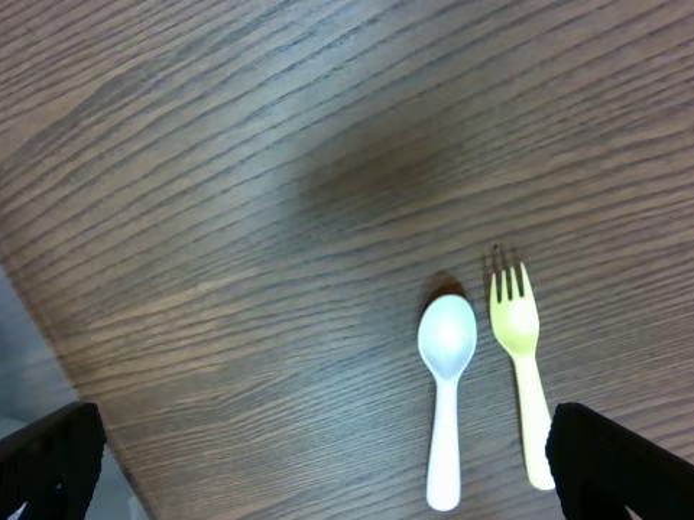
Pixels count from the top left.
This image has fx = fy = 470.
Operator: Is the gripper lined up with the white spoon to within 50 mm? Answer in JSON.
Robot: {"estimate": false}
